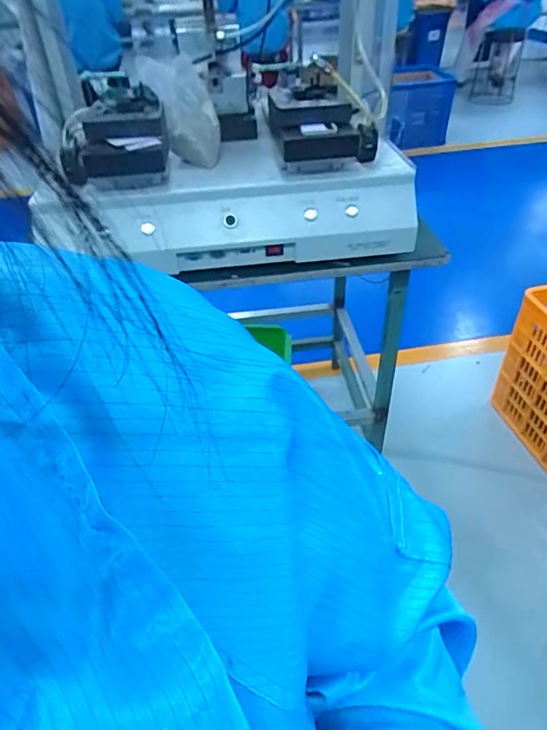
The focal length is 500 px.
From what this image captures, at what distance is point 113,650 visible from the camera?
16.0 cm

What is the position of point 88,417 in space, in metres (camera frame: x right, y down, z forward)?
(-0.065, 0.019, 0.175)

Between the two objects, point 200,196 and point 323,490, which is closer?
point 323,490

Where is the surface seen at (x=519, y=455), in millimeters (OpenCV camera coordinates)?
(704, 260, 1431)

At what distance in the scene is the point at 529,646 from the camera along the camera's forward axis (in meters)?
1.069

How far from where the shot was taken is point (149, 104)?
838mm

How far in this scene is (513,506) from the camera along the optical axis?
1.368 metres

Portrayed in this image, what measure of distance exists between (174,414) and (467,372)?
1.591 m

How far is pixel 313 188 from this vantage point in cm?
83.5

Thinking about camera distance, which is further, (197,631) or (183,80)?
(183,80)

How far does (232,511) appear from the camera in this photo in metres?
0.192

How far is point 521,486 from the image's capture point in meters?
1.392

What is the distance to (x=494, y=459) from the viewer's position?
1466mm

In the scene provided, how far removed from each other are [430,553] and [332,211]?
66.3 centimetres

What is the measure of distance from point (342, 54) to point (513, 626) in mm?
1303

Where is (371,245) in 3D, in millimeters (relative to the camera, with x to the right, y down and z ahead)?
(168, -205, 854)

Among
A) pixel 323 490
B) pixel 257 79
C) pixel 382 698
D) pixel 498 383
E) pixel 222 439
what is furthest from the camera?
pixel 498 383

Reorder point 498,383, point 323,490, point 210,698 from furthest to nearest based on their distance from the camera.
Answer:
point 498,383, point 323,490, point 210,698

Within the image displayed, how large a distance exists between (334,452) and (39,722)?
14.6cm

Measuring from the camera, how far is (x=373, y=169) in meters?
0.840

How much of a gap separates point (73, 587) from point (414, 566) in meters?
0.187

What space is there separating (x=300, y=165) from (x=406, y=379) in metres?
1.013
